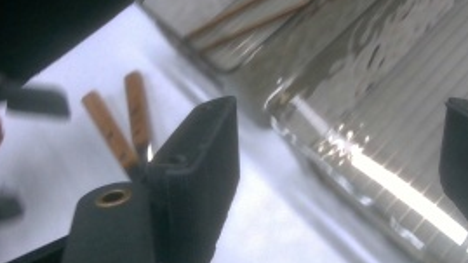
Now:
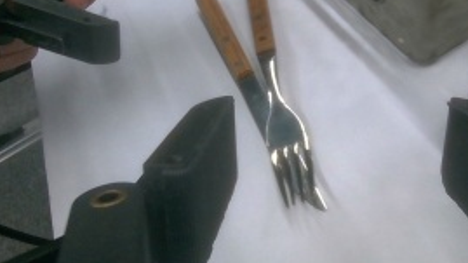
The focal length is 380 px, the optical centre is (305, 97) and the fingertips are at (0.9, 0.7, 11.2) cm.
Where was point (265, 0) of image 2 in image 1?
[142, 92]
